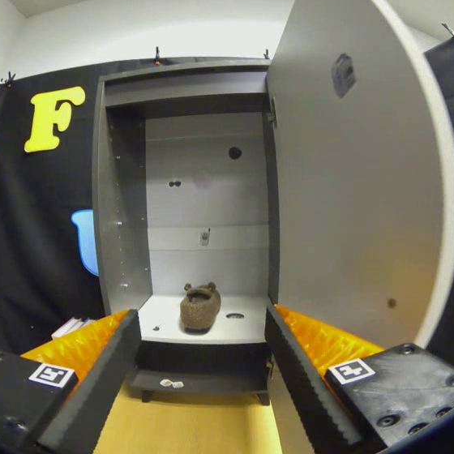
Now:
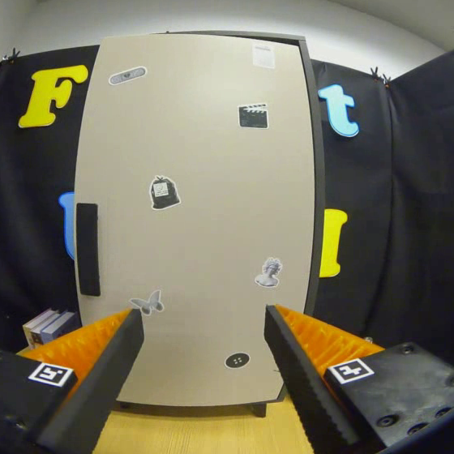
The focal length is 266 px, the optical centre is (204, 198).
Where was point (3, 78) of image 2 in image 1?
[3, 102]
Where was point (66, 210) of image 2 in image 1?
[80, 227]
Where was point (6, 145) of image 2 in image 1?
[15, 169]
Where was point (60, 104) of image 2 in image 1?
[62, 127]
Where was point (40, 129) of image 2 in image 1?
[45, 152]
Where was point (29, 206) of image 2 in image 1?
[44, 225]
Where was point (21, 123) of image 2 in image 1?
[27, 148]
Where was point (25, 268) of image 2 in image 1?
[46, 283]
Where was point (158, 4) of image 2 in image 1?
[146, 17]
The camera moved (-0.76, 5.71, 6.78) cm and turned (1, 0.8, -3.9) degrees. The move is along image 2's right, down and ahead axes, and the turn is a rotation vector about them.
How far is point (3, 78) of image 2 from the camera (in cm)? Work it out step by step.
Match in image 1: (3, 102)
Lens distortion: too large to triangulate
Estimated depth ≈ 75.8 cm
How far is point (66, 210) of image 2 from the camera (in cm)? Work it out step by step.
Match in image 1: (80, 227)
Lens distortion: too large to triangulate
Estimated depth ≈ 77.9 cm
